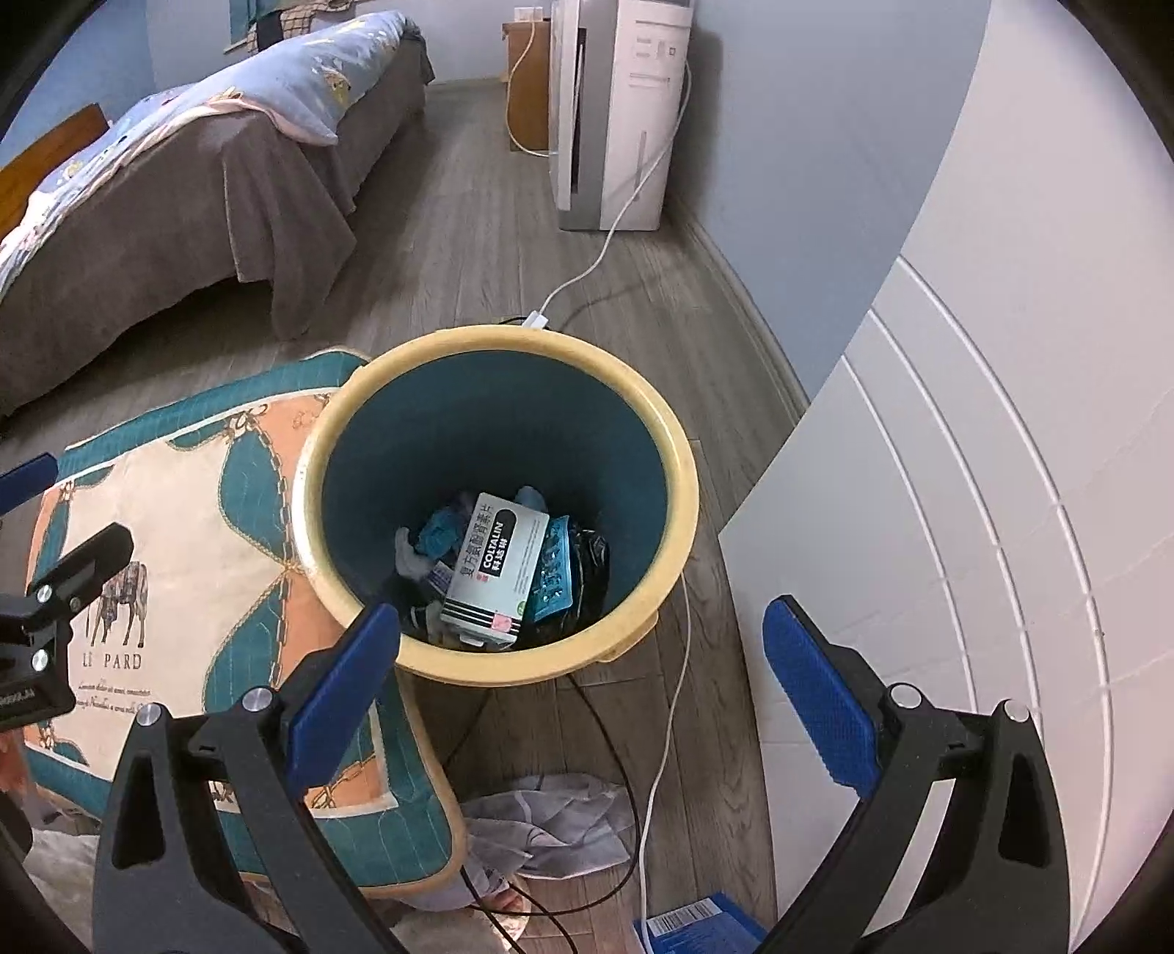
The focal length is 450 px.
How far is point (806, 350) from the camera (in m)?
0.563
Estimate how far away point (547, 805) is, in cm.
35.2
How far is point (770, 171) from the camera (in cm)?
53.4
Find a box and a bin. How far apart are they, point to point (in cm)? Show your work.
Box: pixel (496, 569), depth ≈ 39.4 cm
Bin: pixel (683, 470), depth ≈ 28.5 cm
Gap across the image ≈ 16.5 cm
Depth gap = 39.4 − 28.5 = 10.9 cm
Straight-line distance = √(gap across the image² + depth gap²) = √(16.5² + 10.9²) = 19.8 cm
